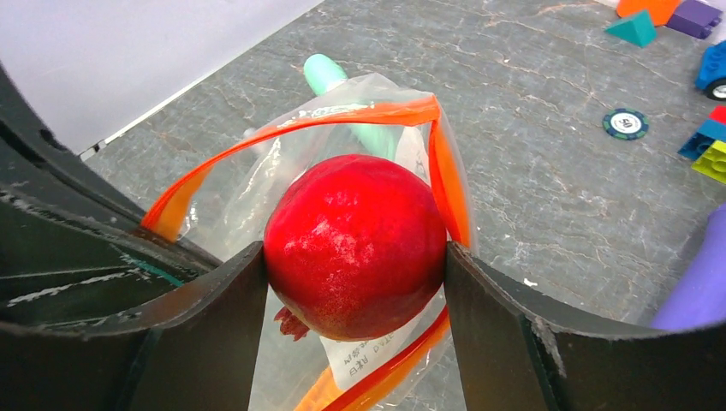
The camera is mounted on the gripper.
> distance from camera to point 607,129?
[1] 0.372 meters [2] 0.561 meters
1
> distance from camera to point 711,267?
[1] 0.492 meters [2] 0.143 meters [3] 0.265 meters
3
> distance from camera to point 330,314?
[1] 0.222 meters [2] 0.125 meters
2
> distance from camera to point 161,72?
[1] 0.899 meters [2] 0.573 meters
2
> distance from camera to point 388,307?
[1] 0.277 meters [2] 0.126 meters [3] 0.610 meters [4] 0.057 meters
2
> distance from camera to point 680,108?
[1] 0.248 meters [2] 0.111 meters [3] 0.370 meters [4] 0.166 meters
3
